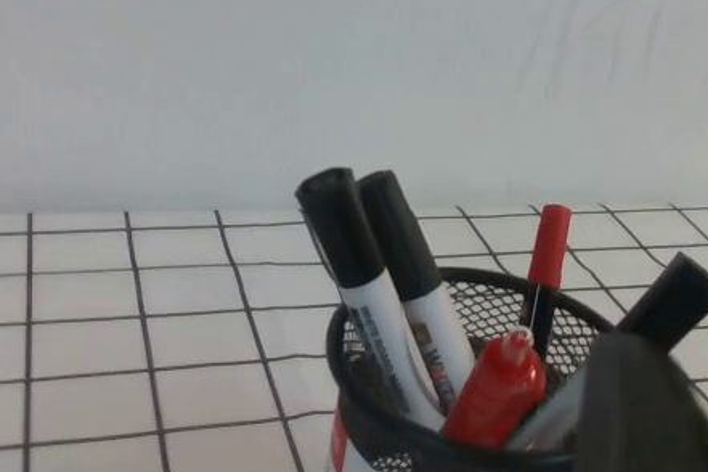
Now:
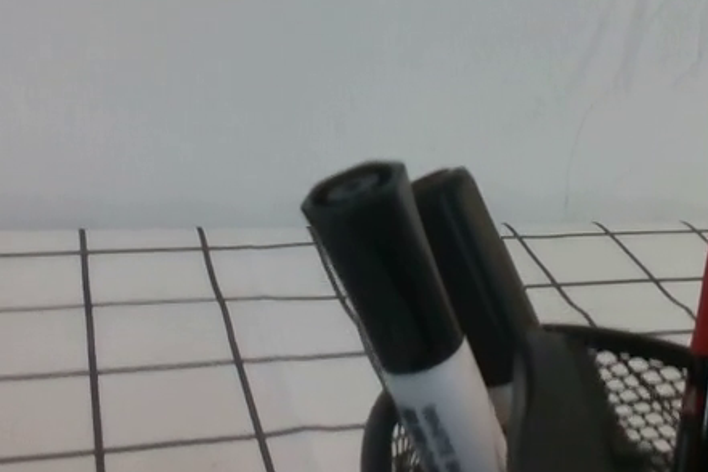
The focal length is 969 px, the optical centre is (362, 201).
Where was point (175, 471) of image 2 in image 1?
[206, 382]
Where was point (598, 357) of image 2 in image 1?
[475, 287]
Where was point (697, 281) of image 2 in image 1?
[605, 251]
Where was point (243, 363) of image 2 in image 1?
[251, 311]
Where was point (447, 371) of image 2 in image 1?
[374, 286]
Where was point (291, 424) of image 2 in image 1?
[286, 353]
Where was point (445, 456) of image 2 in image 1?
[374, 336]
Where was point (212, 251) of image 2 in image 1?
[226, 228]
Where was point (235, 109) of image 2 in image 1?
[243, 118]
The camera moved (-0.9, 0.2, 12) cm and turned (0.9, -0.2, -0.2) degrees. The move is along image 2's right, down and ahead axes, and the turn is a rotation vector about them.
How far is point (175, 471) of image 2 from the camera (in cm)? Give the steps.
Same point in image 1: (206, 382)
Lens distortion: small
With the camera's turn undone = (206, 382) rotated by (-0.9, 0.2, 0.2) degrees = (208, 397)
Shift in y = 397 - 471 = -74 px
Pixels from centre = 397 - 201 = 196 px
Depth = (focal length · move down - pixels from centre · move ahead) / shift = (969 · 0.2 - 196 · 12) / (-74) = (193.8 - 2352) / (-74) = -2158.2 / (-74) = 29.2 cm
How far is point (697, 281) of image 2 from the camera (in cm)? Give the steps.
Same point in image 1: (605, 251)
Lens distortion: small
With the camera's turn undone = (605, 251) rotated by (-0.9, 0.2, 0.2) degrees = (609, 267)
Shift in x = 609 - 697 = -88 px
Pixels from centre = 609 - 362 = 247 px
Depth = (focal length · move right - pixels from centre · move ahead) / shift = (969 · (-0.9) - 247 · 12) / (-88) = (-872.1 - 2964) / (-88) = -3836.1 / (-88) = 43.6 cm
